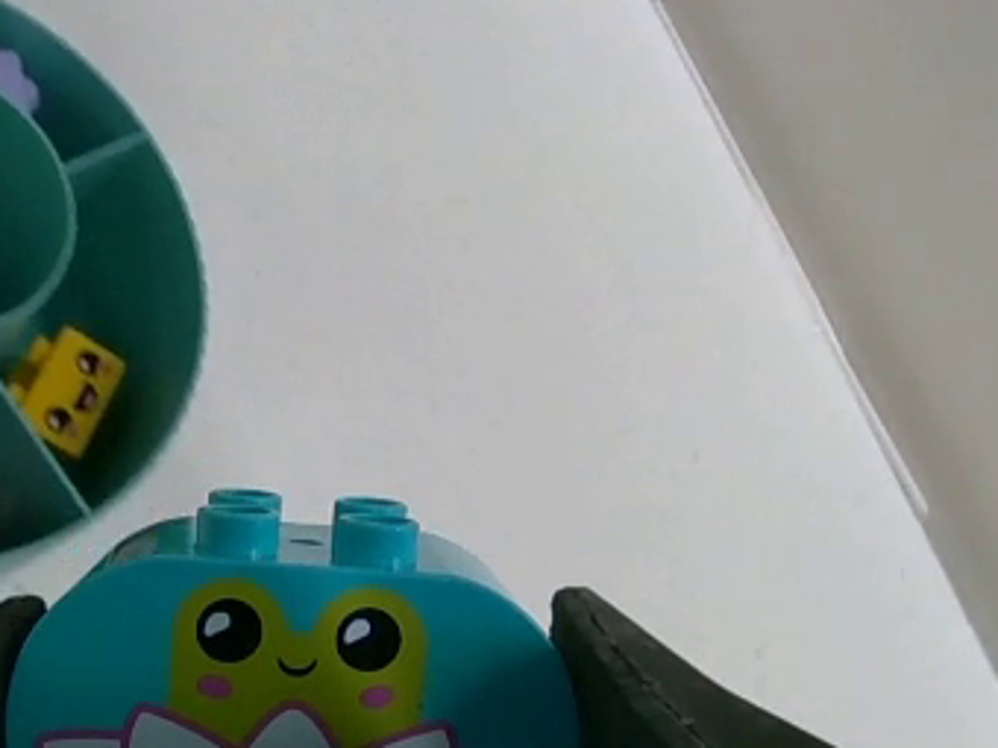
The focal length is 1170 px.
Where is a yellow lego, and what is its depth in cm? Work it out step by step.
Pixel: (66, 379)
Opposite edges: (24, 361), (102, 413)
Apparent size = sqrt((102 - 24)^2 + (413 - 361)^2) = 94 px
Physical size ≈ 2.4 cm
Depth = focal length * physical size / apparent size = 1170 * 2.4 / 94 = 29.9 cm
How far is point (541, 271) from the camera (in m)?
0.509
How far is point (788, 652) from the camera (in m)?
0.528
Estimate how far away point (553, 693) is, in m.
0.127
